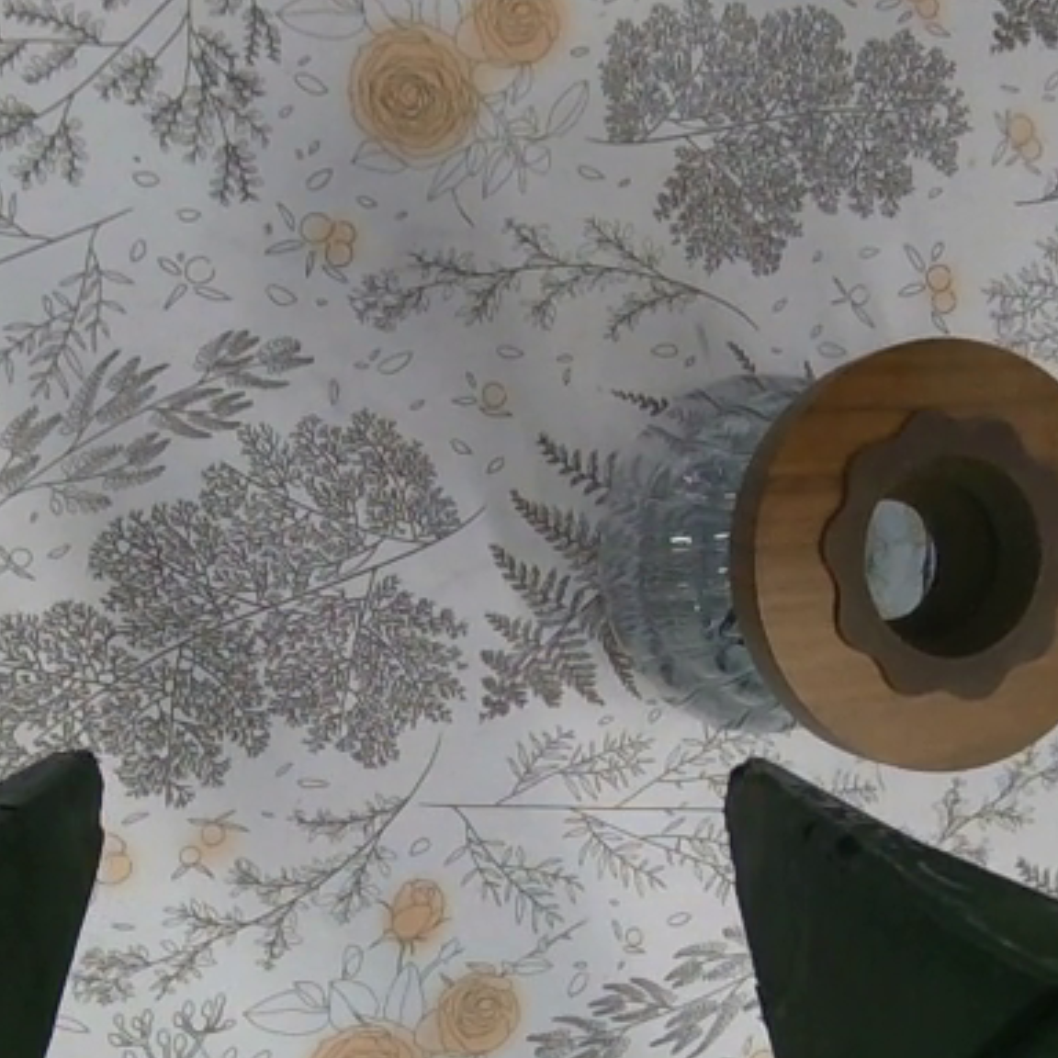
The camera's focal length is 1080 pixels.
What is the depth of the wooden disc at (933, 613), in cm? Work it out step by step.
Actual size ≈ 9.8 cm
Endpoints: (909, 341), (947, 769)
Size in the image = √((947 - 909)² + (769 - 341)²) = 430 px
Distance = focal length × actual size / size in the image = 1080 × 9.8 / 430 = 24.6 cm
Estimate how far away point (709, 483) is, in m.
0.312
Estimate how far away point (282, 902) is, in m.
0.325
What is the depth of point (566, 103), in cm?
33.1
